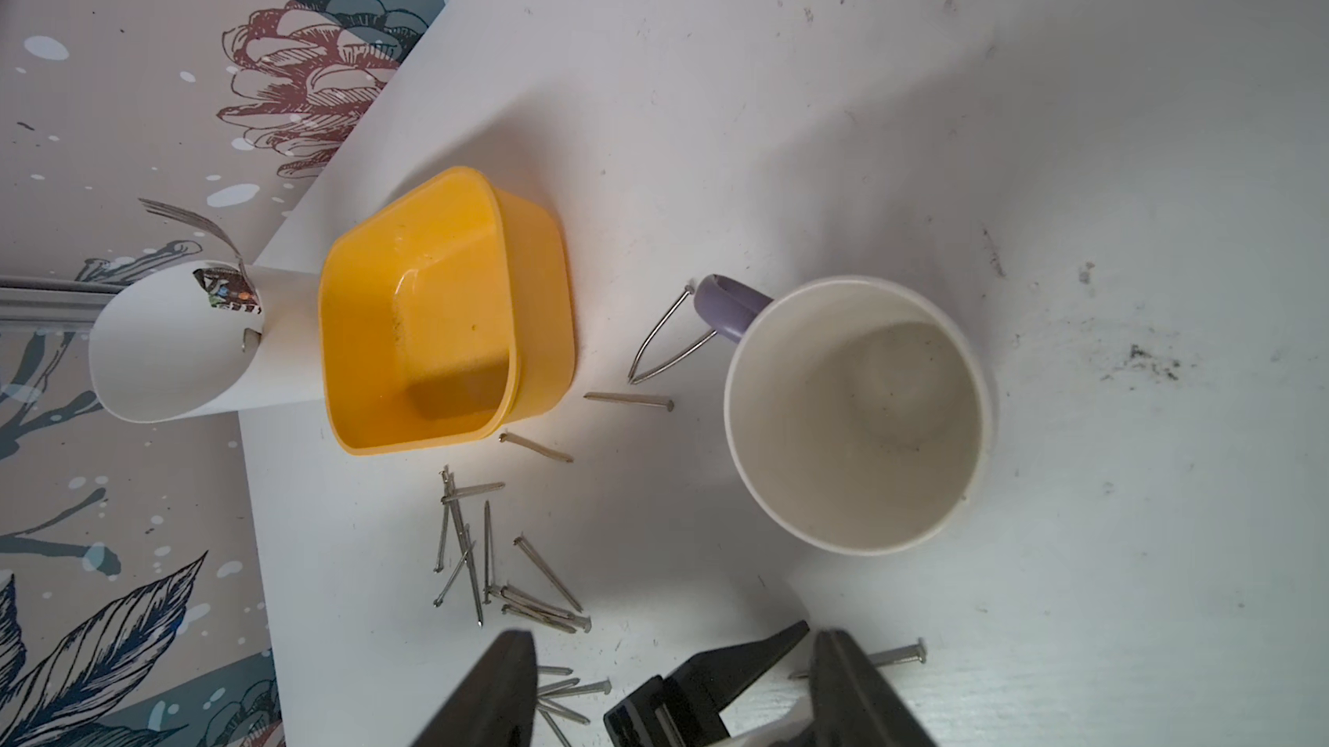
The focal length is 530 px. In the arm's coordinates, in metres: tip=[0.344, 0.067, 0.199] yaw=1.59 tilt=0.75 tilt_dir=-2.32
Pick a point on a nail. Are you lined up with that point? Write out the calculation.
Nail: at (598, 395)
Going straight down, the gripper lands at: (831, 530)
Gap right in the picture: about -0.186 m
Gap up in the picture: about 0.033 m
Picture right, in the arm's axes = (cos(yaw), sin(yaw)) = (cos(1.59), sin(1.59)) = (-0.019, 1.000)
Picture up, in the arm's axes = (-sin(yaw), cos(yaw)) = (-1.000, -0.019)
Move = gap right * picture right + gap up * picture up = -0.186 * (-0.019, 1.000) + 0.033 * (-1.000, -0.019) = (-0.029, -0.187) m
New position = tip + move = (0.344, 0.067) + (-0.029, -0.187) = (0.315, -0.120) m
Distance to move = sqrt((-0.029)^2 + (-0.187)^2) = 0.189 m
Lined up (within 0.02 m)? 0.189 >= 0.02, so no
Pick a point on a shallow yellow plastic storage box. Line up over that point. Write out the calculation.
Shallow yellow plastic storage box: at (446, 324)
Going straight down, the gripper lands at: (831, 530)
Gap right in the picture: about -0.355 m
Gap up in the picture: about 0.085 m
Picture right, in the arm's axes = (cos(yaw), sin(yaw)) = (cos(1.59), sin(1.59)) = (-0.019, 1.000)
Picture up, in the arm's axes = (-sin(yaw), cos(yaw)) = (-1.000, -0.019)
Move = gap right * picture right + gap up * picture up = -0.355 * (-0.019, 1.000) + 0.085 * (-1.000, -0.019) = (-0.078, -0.357) m
New position = tip + move = (0.344, 0.067) + (-0.078, -0.357) = (0.266, -0.290) m
Distance to move = sqrt((-0.078)^2 + (-0.357)^2) = 0.365 m
Lined up before moving (within 0.02 m)? 0.365 >= 0.02, so no
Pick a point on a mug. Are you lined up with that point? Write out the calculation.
Mug: at (859, 402)
Going straight down, the gripper lands at: (831, 530)
Gap right in the picture: about -0.014 m (as if seen from straight overhead; perspective puts the point's pixel right of the landing spot)
Gap up in the picture: about 0.034 m
Picture right, in the arm's axes = (cos(yaw), sin(yaw)) = (cos(1.59), sin(1.59)) = (-0.019, 1.000)
Picture up, in the arm's axes = (-sin(yaw), cos(yaw)) = (-1.000, -0.019)
Move = gap right * picture right + gap up * picture up = -0.014 * (-0.019, 1.000) + 0.034 * (-1.000, -0.019) = (-0.034, -0.015) m
New position = tip + move = (0.344, 0.067) + (-0.034, -0.015) = (0.310, 0.052) m
Distance to move = sqrt((-0.034)^2 + (-0.015)^2) = 0.037 m
Lined up (within 0.02 m)? 0.037 >= 0.02, so no
